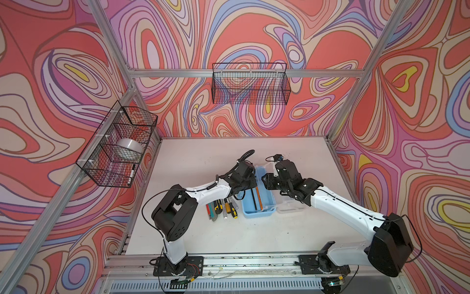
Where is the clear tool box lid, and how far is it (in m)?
(287, 203), 0.815 m
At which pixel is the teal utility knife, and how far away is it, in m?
(213, 214), 0.878 m
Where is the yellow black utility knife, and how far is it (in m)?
(218, 209), 0.889 m
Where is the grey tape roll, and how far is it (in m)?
(131, 148), 0.732 m
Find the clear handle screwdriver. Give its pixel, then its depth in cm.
(233, 202), 91.8 cm
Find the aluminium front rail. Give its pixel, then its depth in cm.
(253, 273), 73.7 cm
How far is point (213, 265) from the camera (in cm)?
75.8
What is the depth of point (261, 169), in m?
0.988
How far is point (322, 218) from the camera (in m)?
0.886
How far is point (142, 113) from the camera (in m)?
0.858
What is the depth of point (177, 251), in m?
0.604
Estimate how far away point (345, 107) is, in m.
1.081
